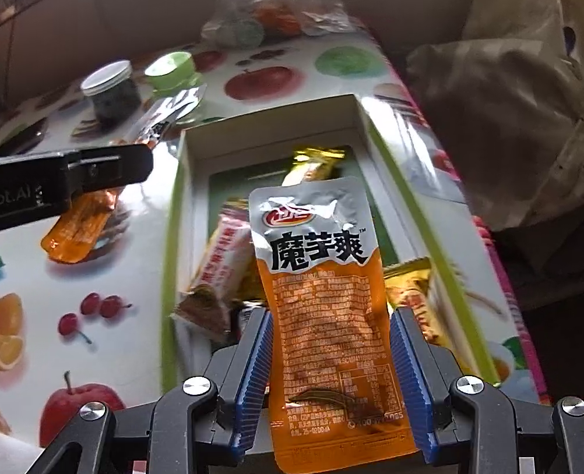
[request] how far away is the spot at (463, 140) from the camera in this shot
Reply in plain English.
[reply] The spot at (463, 140) has a depth from the camera of 52.2 centimeters.
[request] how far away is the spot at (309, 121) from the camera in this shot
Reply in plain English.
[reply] The spot at (309, 121) has a depth from the camera of 28.9 centimeters.
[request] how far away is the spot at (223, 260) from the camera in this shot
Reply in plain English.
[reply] The spot at (223, 260) has a depth from the camera of 18.4 centimeters.
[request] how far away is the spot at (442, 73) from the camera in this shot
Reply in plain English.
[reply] The spot at (442, 73) has a depth from the camera of 52.6 centimeters.
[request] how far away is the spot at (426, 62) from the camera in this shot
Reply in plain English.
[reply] The spot at (426, 62) has a depth from the camera of 55.3 centimeters.
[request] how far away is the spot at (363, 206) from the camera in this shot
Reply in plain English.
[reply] The spot at (363, 206) has a depth from the camera of 15.7 centimeters.
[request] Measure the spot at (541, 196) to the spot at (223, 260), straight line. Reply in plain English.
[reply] The spot at (541, 196) and the spot at (223, 260) sit about 46.2 centimeters from each other.
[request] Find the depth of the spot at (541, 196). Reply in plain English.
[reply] The spot at (541, 196) is at a depth of 42.1 centimeters.
